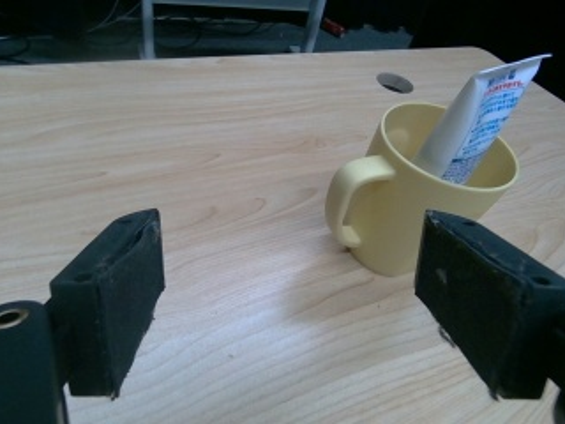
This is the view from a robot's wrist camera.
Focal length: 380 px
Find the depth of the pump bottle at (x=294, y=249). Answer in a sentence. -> I don't see a pump bottle.
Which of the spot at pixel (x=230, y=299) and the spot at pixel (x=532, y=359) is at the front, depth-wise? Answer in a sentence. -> The spot at pixel (x=532, y=359) is closest.
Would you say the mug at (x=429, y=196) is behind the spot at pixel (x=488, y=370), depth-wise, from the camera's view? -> yep
